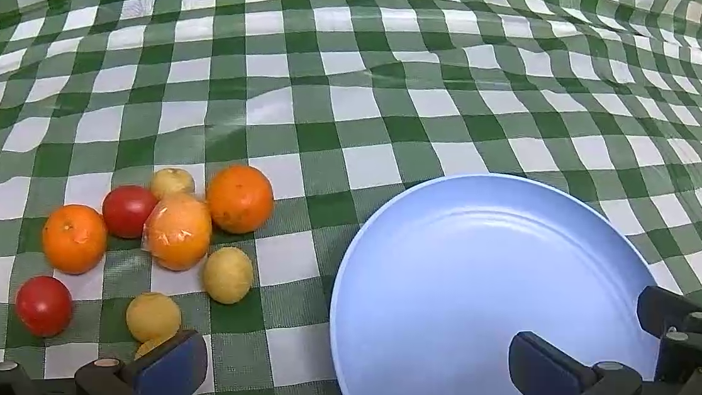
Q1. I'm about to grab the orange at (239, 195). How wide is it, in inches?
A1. I'd estimate 1.4 in.

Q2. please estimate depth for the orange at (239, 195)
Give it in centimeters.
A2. Close to 24.6 cm.

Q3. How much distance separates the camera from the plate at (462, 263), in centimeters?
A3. The depth is 25.9 cm.

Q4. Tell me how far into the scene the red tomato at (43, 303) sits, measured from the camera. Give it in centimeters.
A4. Close to 18.7 cm.

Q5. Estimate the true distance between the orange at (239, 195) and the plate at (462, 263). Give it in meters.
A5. My estimate is 0.129 m.

